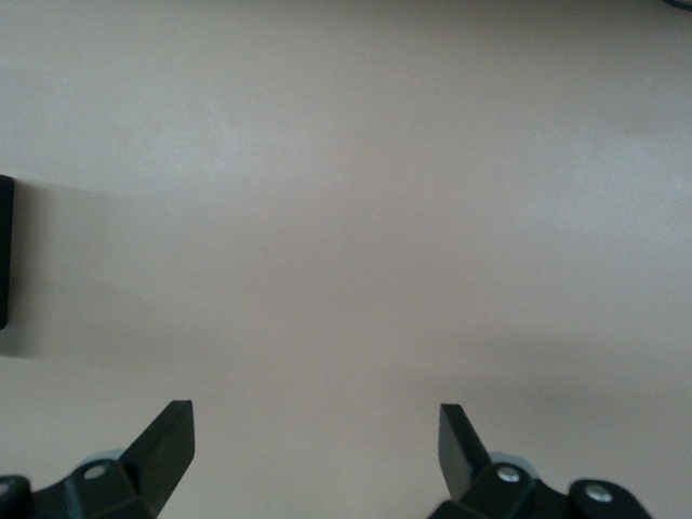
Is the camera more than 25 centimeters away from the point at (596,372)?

yep

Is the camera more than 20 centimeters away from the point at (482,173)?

yep

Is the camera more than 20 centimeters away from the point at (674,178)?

yep

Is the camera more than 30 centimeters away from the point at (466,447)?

nope

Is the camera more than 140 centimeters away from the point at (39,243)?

nope

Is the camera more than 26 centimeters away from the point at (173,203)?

yep

